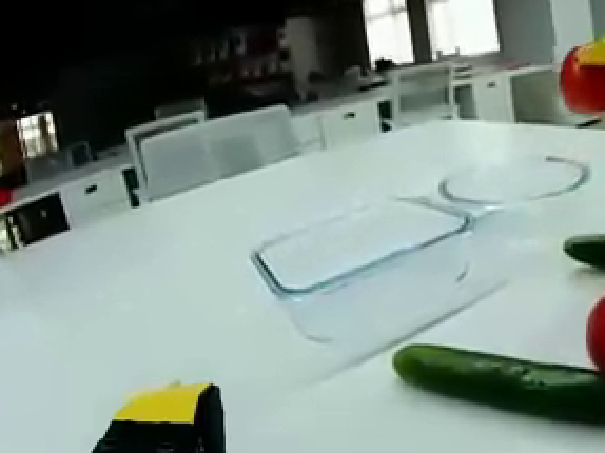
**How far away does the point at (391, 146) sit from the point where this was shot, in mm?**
1088mm or so.

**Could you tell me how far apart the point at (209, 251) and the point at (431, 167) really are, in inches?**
I get 17.3in.

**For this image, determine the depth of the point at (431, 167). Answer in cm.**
The depth is 81.1cm.

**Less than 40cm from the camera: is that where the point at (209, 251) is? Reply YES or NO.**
NO

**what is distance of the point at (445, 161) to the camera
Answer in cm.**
It's roughly 82.7cm from the lens.

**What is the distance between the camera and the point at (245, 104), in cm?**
The point at (245, 104) sits about 401.8cm away.

